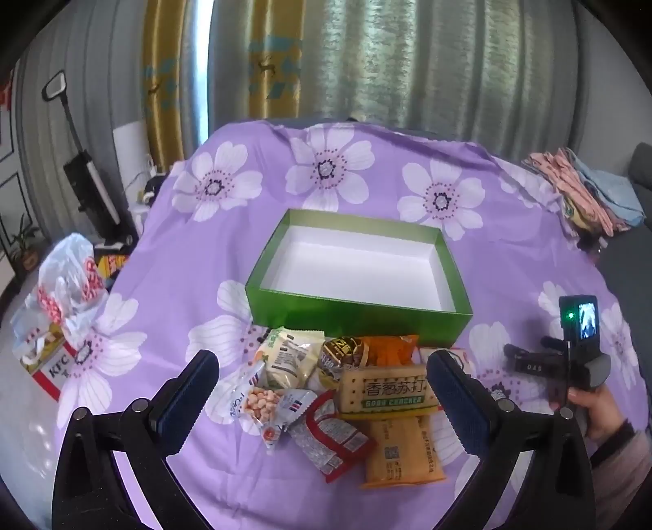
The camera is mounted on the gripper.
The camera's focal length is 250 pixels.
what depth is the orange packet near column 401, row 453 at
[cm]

17.8 cm.

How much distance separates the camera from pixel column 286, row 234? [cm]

42.4 cm.

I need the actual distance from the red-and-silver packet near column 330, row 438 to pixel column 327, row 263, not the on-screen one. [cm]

28.6 cm.

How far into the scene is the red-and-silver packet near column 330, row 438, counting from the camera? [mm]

193 mm.

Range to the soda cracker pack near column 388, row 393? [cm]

21.0 cm.

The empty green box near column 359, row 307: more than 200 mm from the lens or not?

Yes.

